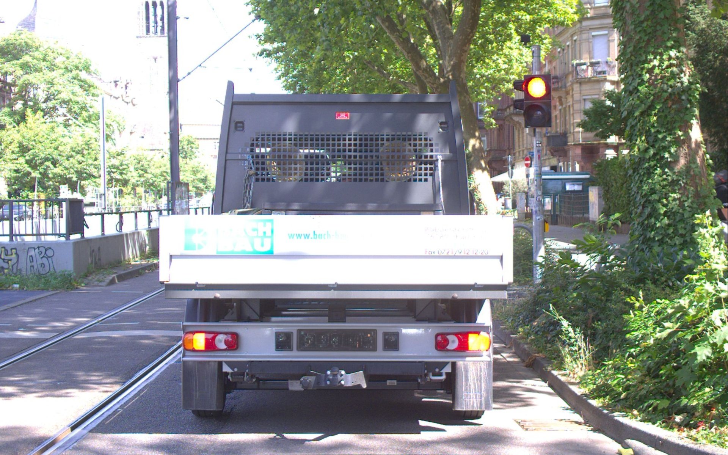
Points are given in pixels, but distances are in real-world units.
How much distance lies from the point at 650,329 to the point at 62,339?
24.0 ft

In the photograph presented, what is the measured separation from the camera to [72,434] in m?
8.38

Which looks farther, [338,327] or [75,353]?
[75,353]

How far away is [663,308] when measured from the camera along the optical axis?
1006cm

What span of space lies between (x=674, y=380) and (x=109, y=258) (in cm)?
1756

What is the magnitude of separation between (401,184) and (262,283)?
9.02ft

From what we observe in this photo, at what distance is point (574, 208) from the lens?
61.0 m

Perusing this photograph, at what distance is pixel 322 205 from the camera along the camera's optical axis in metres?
10.0

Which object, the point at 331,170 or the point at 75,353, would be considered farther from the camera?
the point at 75,353

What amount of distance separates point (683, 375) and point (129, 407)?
396cm

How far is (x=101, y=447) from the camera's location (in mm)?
7837

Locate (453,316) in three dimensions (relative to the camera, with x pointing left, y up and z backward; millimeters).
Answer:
(-656, -662, -9261)

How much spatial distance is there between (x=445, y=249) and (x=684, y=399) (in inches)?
80.0

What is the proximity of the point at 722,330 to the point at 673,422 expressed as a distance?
0.69 metres

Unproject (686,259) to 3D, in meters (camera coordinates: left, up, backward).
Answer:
(-2.78, -0.31, -11.10)

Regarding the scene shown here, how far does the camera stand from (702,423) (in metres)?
7.94

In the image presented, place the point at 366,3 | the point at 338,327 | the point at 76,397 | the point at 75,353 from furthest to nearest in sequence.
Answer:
the point at 366,3
the point at 75,353
the point at 76,397
the point at 338,327

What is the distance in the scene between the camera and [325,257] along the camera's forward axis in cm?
763

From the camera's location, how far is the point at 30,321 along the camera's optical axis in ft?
52.9

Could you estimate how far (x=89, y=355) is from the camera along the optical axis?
12432 millimetres

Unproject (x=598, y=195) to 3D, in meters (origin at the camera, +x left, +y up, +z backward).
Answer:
(-9.82, 1.14, -53.83)

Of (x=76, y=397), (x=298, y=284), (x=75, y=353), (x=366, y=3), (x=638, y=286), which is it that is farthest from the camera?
(x=366, y=3)

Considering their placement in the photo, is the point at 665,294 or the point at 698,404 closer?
the point at 698,404
